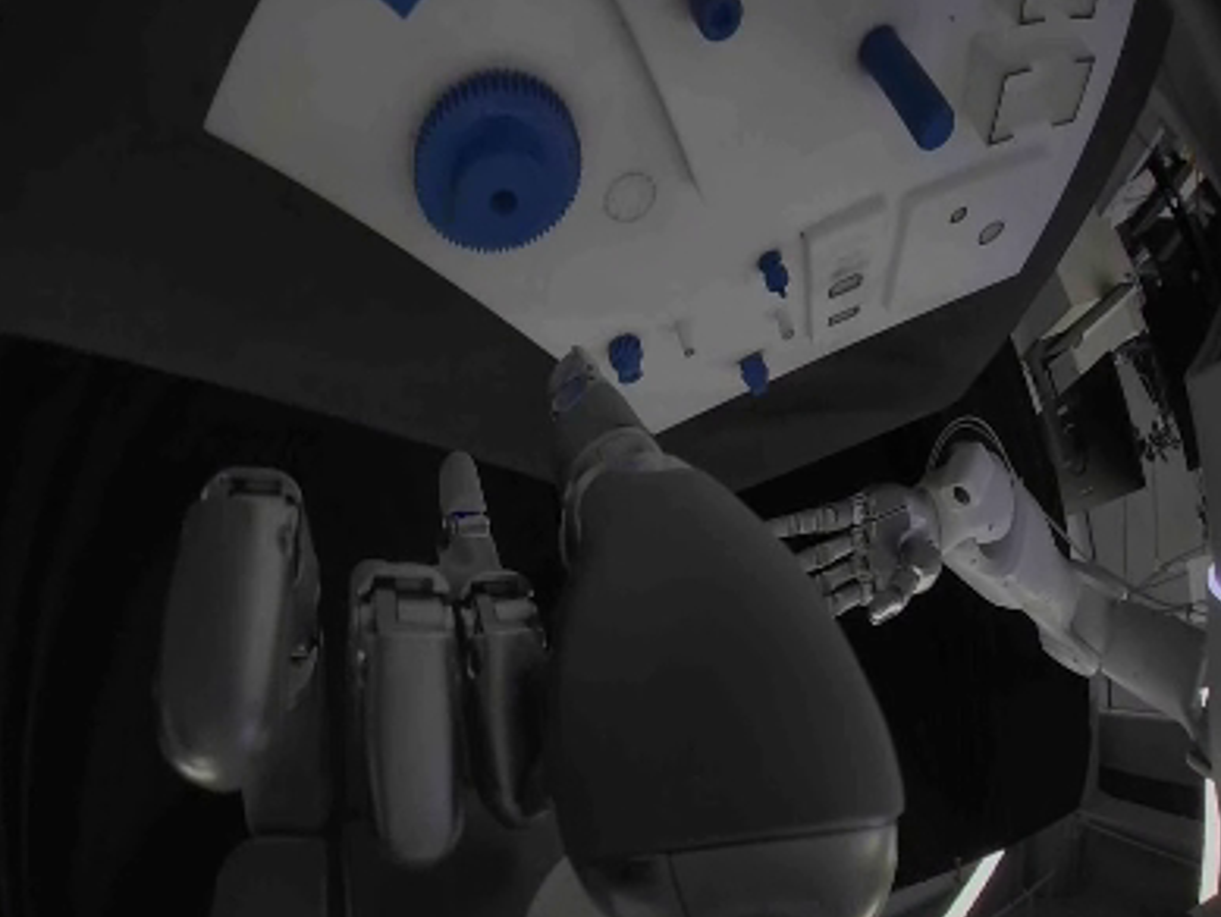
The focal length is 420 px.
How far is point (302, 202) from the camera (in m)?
0.131
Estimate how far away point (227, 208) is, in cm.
11.8
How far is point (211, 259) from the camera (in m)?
0.133
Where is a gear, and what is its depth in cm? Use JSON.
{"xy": [494, 155], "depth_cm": 11.5}
